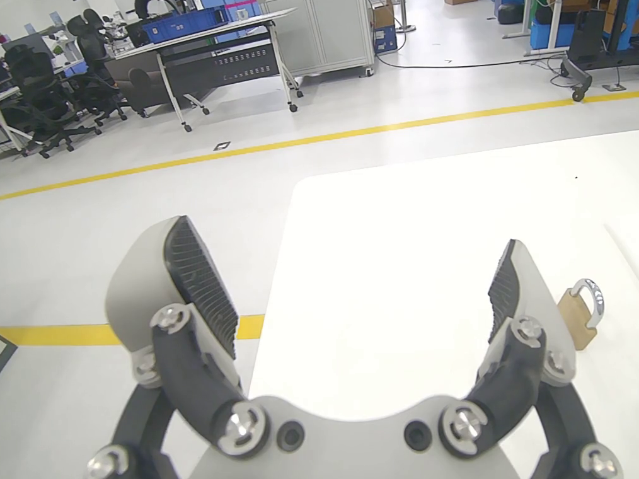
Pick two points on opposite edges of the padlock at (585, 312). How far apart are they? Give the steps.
Physical size ~ 4.6 cm
Edges: (573, 286), (595, 335)
Apparent size = sqrt((595 - 573)**2 + (335 - 286)**2) = 54 px
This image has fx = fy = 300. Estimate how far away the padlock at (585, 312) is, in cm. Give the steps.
Distance = focal length * physical size / apparent size = 300 * 4.6 / 54 = 25.6 cm
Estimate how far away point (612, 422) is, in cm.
21.9
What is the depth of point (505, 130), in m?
1.86
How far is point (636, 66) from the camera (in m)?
2.19
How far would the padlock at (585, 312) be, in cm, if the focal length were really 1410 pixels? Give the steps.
Distance = focal length * physical size / apparent size = 1410 * 4.6 / 54 = 120.1 cm
